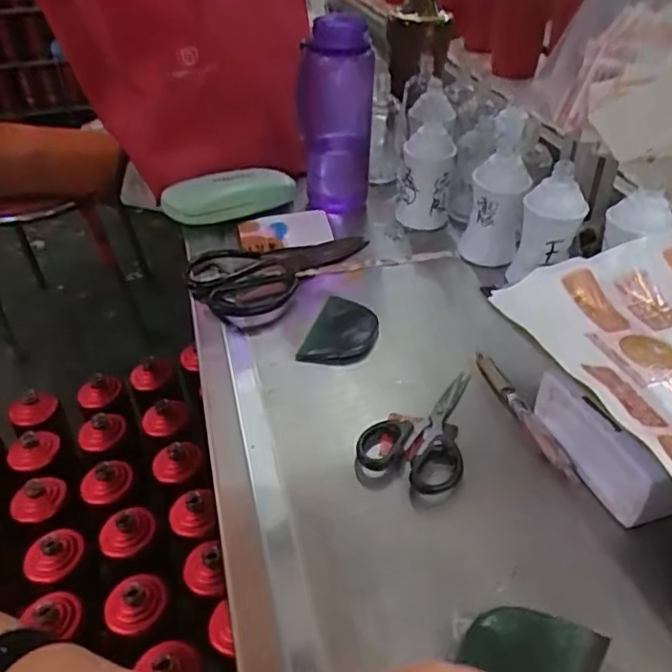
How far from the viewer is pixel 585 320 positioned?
471 millimetres

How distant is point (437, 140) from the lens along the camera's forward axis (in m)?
0.640

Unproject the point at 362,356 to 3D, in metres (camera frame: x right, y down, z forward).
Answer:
(0.022, 0.017, 0.513)

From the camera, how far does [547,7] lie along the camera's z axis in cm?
101.6

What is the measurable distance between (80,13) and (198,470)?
62.4cm

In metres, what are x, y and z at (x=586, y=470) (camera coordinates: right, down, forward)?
(0.164, 0.088, 0.407)

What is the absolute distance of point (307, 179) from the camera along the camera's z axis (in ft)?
2.504

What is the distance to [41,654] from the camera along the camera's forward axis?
10.62 inches

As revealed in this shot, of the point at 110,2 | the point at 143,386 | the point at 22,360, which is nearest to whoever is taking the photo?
the point at 110,2

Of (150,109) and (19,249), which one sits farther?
(19,249)

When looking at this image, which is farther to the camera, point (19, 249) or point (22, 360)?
point (19, 249)

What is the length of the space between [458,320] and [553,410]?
142 millimetres

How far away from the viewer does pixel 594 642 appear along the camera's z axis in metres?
0.325

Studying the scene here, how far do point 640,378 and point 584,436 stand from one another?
0.192 feet

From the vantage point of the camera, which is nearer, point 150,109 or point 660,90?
point 660,90

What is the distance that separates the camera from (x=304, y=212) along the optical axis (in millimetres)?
698

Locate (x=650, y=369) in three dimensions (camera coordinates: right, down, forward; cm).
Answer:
(21.7, 2.3, 42.7)

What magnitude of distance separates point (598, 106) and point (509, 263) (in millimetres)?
180

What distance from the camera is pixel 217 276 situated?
0.587 meters

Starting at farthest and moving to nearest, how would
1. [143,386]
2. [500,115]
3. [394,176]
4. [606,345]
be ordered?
[143,386]
[394,176]
[500,115]
[606,345]

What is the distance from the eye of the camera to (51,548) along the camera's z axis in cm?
84.9

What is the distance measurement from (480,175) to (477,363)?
203 mm

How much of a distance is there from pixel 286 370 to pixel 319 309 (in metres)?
0.089
